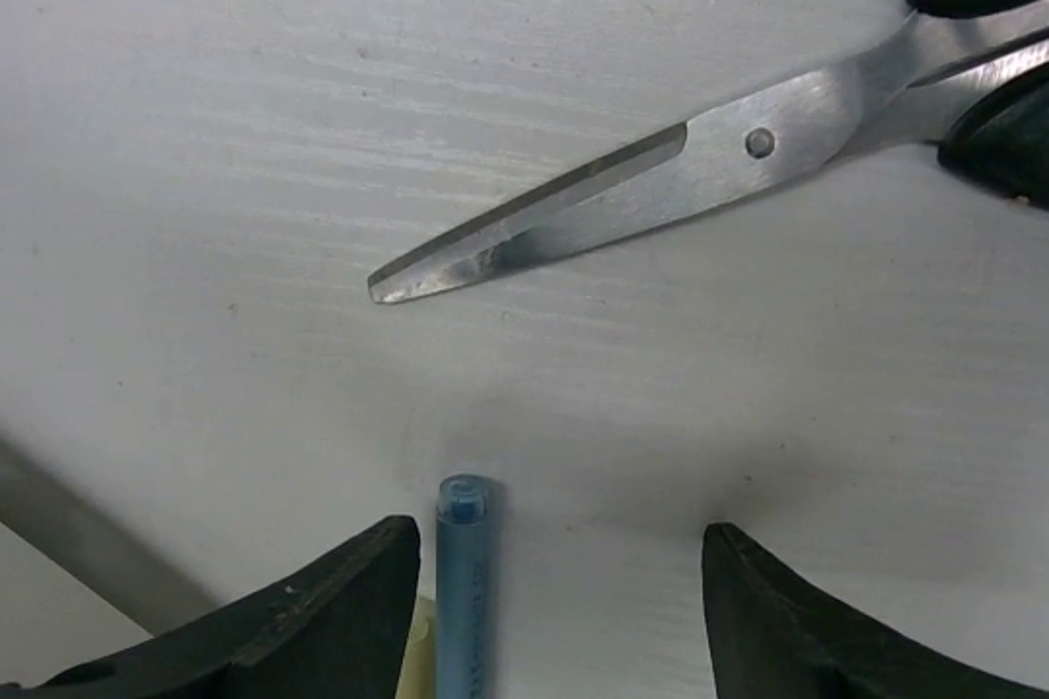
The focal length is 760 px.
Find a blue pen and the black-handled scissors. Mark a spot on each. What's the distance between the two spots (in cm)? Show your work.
Blue pen: at (464, 513), depth ≈ 15.0 cm
Black-handled scissors: at (1001, 67), depth ≈ 10.4 cm
Gap across the image ≈ 10.4 cm
Depth gap = 15.0 - 10.4 = 4.6 cm
Distance = √(gap across the image² + depth gap²) = √(10.4² + 4.6²) = 11.4 cm
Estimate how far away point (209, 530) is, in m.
0.17
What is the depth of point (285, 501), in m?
0.16
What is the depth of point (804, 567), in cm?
14.8
